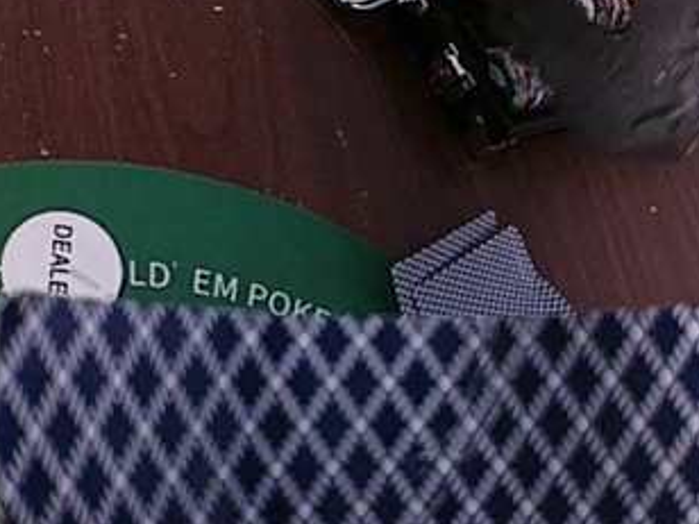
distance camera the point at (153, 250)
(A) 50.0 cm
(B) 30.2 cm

(B) 30.2 cm

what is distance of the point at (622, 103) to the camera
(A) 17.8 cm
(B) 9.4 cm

(B) 9.4 cm

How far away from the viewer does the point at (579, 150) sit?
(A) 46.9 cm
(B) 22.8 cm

(A) 46.9 cm

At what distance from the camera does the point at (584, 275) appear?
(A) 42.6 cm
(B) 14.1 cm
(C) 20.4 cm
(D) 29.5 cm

(A) 42.6 cm

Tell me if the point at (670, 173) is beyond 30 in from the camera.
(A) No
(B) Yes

(A) No

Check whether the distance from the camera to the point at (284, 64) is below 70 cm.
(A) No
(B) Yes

(B) Yes

